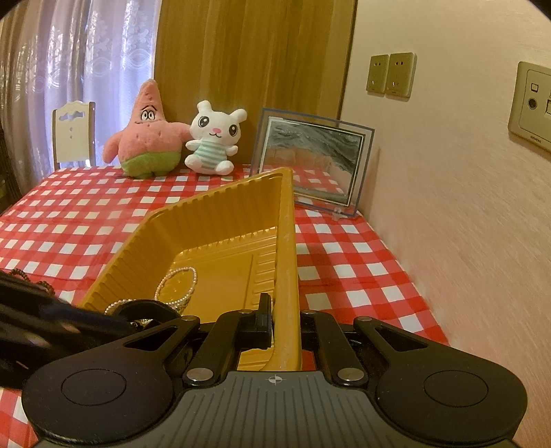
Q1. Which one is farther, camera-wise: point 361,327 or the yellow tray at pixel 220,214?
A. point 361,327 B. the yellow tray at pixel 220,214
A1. B.

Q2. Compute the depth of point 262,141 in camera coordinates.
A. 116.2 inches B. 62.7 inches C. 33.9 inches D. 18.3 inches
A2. D.

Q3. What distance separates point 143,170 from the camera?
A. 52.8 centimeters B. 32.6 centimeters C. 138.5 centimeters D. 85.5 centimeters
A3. A.

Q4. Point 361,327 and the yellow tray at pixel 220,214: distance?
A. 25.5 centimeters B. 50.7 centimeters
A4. A.

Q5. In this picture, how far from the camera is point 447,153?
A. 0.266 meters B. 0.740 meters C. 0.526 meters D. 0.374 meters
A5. A.

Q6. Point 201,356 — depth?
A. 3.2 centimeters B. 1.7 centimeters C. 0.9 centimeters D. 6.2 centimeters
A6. D.

